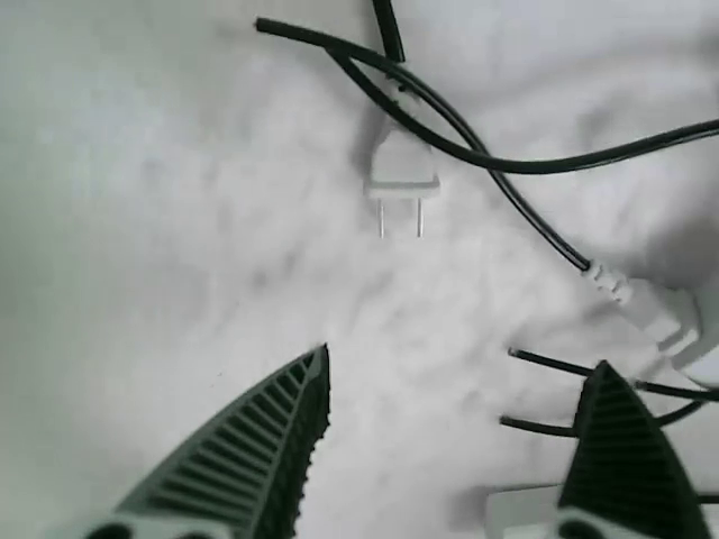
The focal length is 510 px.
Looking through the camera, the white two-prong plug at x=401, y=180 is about 151 mm away.
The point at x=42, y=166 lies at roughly 165 mm from the camera.
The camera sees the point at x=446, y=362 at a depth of 197 mm.
